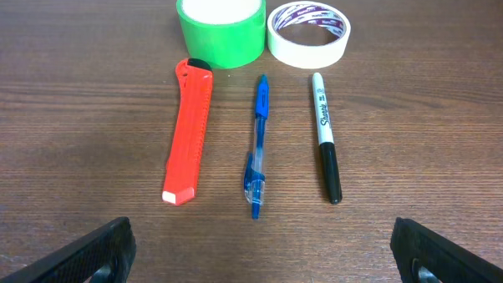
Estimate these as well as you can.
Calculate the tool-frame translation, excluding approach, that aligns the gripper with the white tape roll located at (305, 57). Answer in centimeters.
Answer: Right by 4.0 cm, then up by 2.5 cm.
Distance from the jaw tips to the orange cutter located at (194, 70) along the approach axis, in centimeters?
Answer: Approximately 19.0 cm.
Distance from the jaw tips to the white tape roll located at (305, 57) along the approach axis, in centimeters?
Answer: Approximately 21.3 cm.
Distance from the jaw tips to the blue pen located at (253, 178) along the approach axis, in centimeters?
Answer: Approximately 10.2 cm.
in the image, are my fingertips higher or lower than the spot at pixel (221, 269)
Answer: Higher.
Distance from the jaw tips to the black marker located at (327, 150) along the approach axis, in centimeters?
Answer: Approximately 12.2 cm.
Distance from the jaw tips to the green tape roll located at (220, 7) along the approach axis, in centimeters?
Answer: Approximately 27.2 cm.
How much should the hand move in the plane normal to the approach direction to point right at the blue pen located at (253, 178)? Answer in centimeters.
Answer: Left by 0.9 cm, then down by 4.7 cm.
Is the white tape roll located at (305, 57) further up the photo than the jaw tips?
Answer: Yes.
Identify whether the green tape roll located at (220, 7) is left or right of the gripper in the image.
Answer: Left.
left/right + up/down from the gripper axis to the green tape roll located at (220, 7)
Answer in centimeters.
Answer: Left by 5.4 cm, then up by 7.2 cm.
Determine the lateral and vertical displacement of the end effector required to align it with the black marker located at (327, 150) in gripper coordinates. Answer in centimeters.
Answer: Right by 5.0 cm, then down by 3.4 cm.
